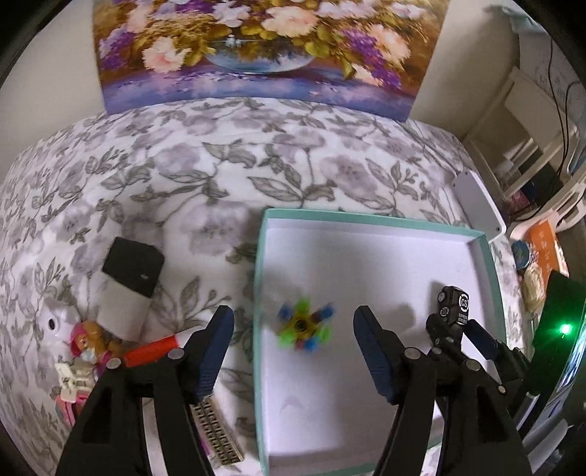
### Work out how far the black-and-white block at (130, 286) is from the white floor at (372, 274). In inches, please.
8.5in

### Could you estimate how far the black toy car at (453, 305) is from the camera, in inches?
7.1in

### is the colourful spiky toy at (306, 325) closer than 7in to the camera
yes

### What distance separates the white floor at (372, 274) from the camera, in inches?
8.1in

